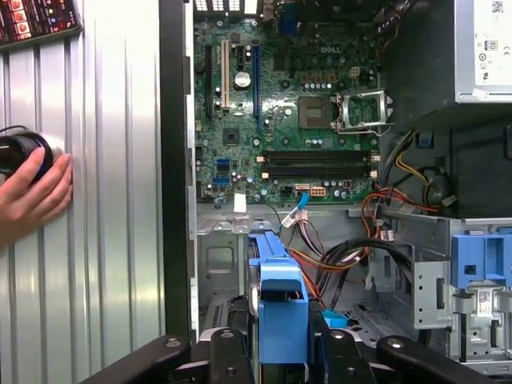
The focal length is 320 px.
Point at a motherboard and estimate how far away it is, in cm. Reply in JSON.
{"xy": [270, 144], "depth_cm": 41.4}
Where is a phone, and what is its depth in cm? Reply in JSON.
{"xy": [29, 22], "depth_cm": 40.4}
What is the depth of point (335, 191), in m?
0.413
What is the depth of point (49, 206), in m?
0.396
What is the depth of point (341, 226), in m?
0.432
